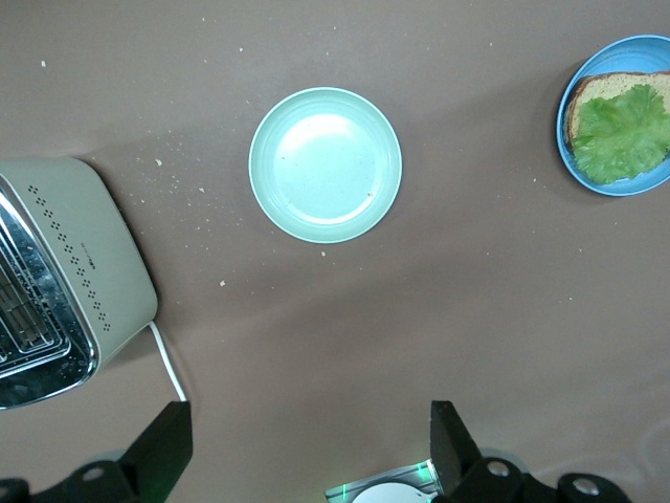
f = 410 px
> Should a hand pushing the toaster toward the gripper rest on its left side, camera's view?
Yes.
> Which image half, left or right, should the arm drop a lid in so it is on the other side from the toaster?
Right.
